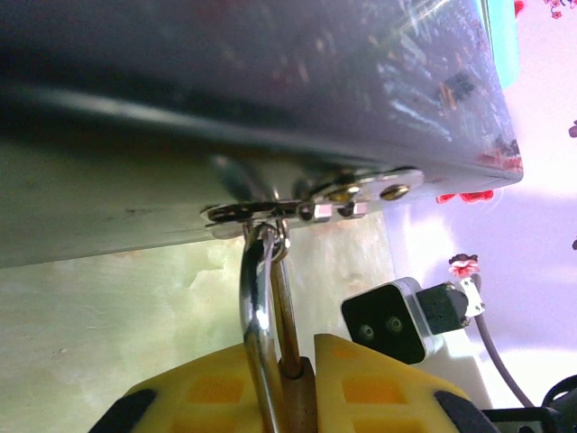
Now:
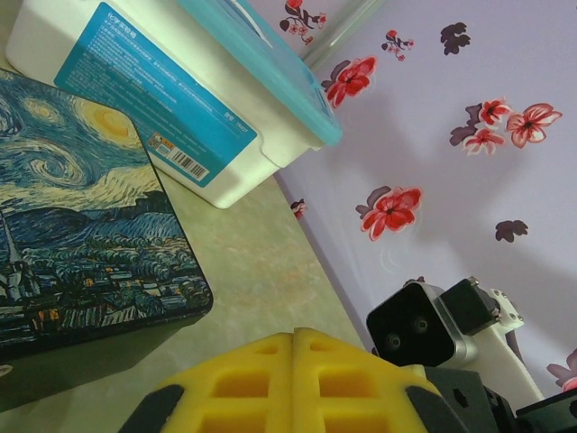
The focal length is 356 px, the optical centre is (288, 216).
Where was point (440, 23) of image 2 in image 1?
out of view
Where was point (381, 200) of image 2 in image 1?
hidden
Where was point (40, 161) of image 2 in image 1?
out of view
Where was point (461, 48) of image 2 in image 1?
out of view
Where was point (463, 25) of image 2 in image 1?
out of view
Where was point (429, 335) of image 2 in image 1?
moved
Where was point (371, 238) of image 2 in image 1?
[438, 200]
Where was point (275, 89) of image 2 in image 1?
out of view
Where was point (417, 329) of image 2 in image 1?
moved
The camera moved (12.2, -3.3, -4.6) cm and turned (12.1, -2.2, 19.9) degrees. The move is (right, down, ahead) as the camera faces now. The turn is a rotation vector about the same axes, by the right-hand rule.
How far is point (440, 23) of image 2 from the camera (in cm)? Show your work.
In image 1: out of view, so can't triangulate
Depth ≈ 61.6 cm
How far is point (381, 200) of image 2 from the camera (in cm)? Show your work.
In image 1: hidden, so can't triangulate
Depth ≈ 63.1 cm
